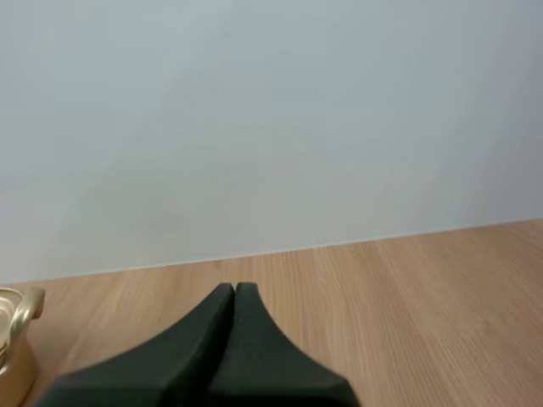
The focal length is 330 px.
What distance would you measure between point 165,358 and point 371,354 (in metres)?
0.27

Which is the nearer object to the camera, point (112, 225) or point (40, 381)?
point (40, 381)

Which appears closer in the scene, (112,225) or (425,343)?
(425,343)

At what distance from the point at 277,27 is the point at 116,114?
20.4 cm

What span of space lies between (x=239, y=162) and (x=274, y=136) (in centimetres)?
5.3

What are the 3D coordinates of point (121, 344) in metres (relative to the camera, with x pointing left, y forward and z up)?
(0.158, 0.339, -0.143)

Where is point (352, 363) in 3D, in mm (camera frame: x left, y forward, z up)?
(-67, 279, -134)

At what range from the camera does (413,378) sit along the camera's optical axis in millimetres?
257

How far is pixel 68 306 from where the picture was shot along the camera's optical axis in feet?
1.36

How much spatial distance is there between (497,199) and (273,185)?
290 millimetres

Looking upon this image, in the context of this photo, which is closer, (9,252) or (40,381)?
(40,381)

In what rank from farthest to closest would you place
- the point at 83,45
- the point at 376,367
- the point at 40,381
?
1. the point at 83,45
2. the point at 40,381
3. the point at 376,367

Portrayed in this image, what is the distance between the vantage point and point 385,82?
363mm

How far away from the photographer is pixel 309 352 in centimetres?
29.5

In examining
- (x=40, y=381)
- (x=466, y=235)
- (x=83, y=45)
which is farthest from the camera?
(x=466, y=235)

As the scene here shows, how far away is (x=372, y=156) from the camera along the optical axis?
0.40 metres

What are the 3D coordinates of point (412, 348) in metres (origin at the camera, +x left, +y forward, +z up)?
(-0.121, 0.283, -0.123)

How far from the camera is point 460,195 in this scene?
0.42m

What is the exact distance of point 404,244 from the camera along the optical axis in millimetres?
426

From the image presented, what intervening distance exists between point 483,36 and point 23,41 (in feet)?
1.59

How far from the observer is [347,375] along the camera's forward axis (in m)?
0.27

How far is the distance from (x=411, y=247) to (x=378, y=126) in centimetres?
15.8

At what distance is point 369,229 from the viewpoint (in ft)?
1.44
